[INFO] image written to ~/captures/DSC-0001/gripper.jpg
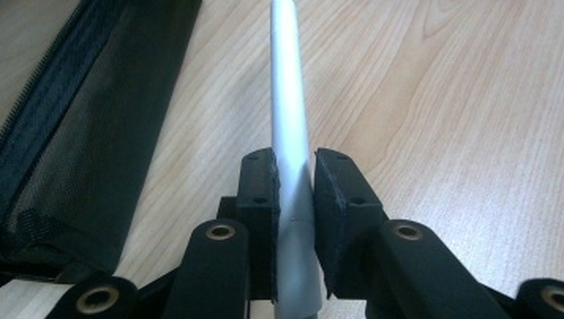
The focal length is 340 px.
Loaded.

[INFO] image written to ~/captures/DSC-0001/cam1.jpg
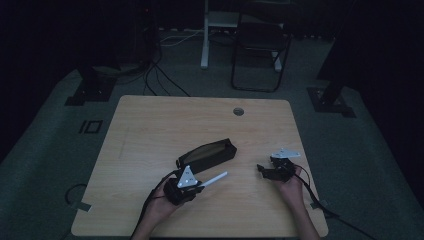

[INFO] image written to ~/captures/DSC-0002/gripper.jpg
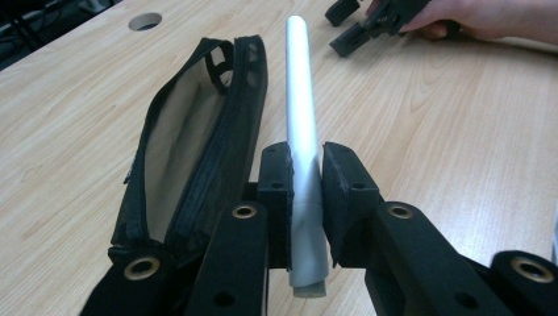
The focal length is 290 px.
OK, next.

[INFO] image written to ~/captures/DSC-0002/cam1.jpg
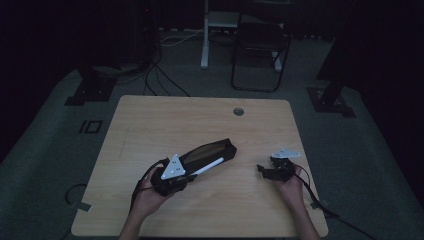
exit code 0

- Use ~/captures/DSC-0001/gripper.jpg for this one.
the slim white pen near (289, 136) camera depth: 119 mm
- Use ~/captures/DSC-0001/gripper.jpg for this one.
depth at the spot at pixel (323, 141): 186 mm
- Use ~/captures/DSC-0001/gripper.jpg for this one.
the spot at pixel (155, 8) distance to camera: 159 mm
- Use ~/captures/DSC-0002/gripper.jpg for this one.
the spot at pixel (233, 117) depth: 197 mm
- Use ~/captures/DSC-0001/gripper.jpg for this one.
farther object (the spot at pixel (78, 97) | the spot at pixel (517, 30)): the spot at pixel (517, 30)
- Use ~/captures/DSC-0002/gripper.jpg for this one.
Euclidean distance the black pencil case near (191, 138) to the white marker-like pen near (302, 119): 174 mm
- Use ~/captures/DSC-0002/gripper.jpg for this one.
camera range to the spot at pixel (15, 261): 222 mm
